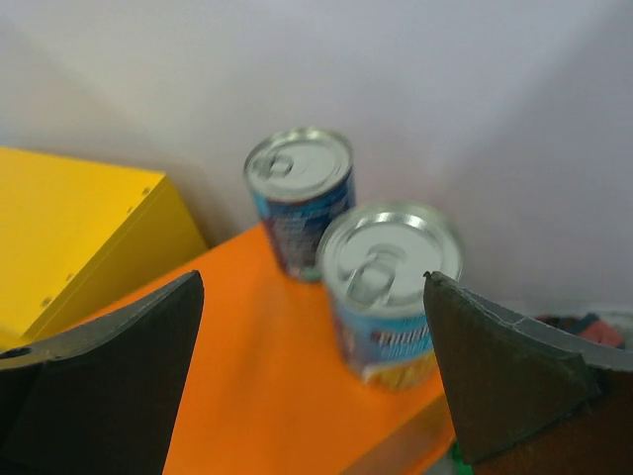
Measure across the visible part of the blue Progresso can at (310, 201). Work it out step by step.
Real span ~ 7.6 cm
Edge pixels: (262, 220), (354, 186)
Span in pixels = sqrt((354 - 262)**2 + (220 - 186)**2) = 98 px
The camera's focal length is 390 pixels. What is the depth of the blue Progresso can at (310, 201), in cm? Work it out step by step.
Depth = focal length * real span / span in pixels = 390 * 7.6 / 98 = 30.2 cm
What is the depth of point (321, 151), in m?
0.307
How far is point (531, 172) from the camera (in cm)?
46.7
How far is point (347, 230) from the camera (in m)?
0.244
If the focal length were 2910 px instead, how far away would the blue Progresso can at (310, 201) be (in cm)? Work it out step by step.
Depth = focal length * real span / span in pixels = 2910 * 7.6 / 98 = 225.7 cm
